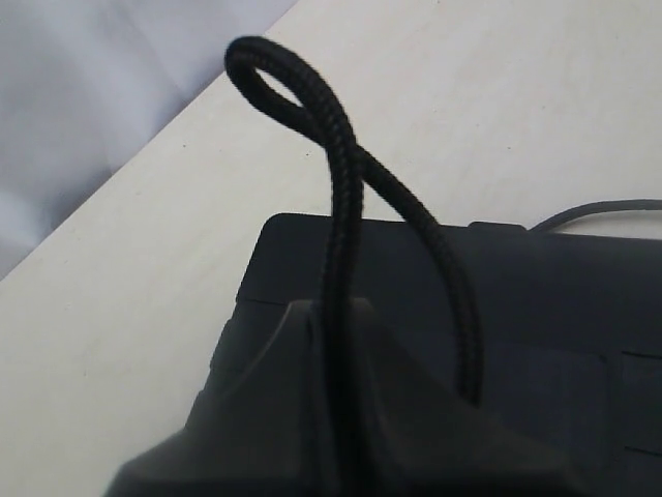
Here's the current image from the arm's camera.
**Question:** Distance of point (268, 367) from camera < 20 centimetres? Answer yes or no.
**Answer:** yes

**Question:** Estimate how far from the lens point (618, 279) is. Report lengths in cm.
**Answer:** 22.7 centimetres

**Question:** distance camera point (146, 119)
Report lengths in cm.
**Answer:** 49.9 centimetres

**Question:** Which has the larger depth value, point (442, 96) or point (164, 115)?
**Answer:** point (164, 115)

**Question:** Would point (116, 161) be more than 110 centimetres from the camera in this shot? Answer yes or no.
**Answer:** no

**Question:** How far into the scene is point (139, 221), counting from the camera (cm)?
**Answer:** 43.6 centimetres

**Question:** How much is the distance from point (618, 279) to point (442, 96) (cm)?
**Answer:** 23.0 centimetres

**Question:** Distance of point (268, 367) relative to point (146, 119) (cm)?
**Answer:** 46.4 centimetres

